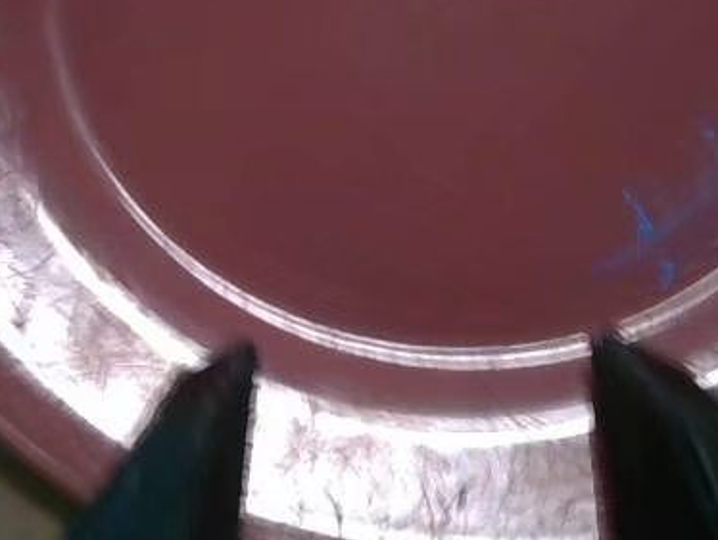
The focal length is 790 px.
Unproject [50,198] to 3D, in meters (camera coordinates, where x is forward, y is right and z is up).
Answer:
(0.129, -0.051, 0.012)

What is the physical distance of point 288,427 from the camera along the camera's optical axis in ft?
0.393

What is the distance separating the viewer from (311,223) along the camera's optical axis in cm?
12.0

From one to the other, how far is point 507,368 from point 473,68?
0.165ft

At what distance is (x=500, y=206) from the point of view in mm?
122

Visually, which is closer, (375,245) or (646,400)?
(646,400)

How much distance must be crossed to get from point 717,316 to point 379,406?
0.051 metres

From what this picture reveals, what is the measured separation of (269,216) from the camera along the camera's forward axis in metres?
0.119

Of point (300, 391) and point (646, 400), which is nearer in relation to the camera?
point (646, 400)

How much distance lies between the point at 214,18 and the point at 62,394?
0.065 metres

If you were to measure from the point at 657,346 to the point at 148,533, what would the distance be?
73 mm

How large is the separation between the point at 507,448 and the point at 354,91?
59 millimetres

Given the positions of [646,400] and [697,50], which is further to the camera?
[697,50]

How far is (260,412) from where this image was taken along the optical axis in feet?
0.396

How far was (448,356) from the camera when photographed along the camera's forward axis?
12.4 cm

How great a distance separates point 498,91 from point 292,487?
0.070 m

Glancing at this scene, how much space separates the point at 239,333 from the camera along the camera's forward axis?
0.429 ft

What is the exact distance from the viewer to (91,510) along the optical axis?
0.074 meters

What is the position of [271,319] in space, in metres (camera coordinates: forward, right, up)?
(0.126, -0.014, -0.008)

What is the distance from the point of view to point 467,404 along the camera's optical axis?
0.118 meters

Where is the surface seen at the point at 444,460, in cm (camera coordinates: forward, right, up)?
(11.4, 1.2, -2.8)
